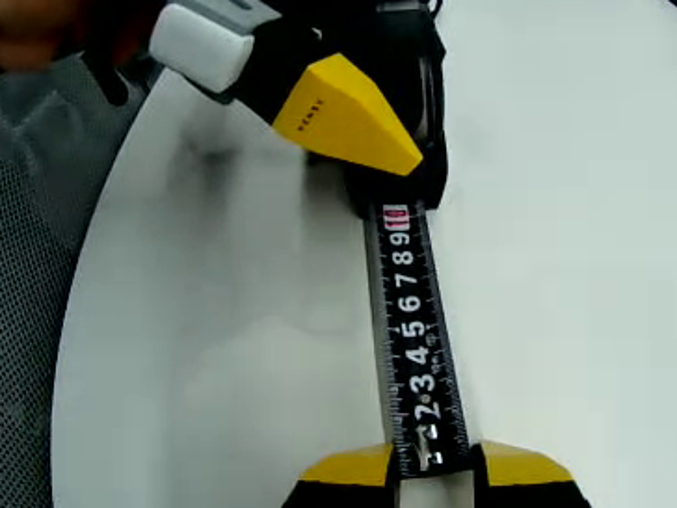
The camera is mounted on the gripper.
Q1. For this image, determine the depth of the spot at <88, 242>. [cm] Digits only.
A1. 21.9

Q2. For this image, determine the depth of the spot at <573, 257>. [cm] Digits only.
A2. 14.4

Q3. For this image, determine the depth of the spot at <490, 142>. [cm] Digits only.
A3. 18.7

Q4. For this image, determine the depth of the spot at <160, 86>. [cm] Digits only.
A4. 30.6

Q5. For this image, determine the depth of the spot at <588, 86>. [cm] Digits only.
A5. 19.9

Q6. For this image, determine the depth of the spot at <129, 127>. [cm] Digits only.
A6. 29.6

